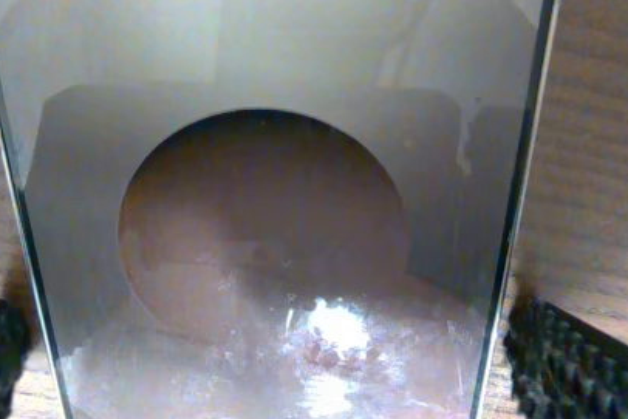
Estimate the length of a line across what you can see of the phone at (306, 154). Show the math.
Actual size ≈ 8.3 cm
Opposite edges: (3, 154), (529, 154)
Size in pixels = 529 − 3 = 526 px
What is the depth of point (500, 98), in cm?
7.4
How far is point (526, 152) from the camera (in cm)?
8.0
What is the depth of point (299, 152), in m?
0.077
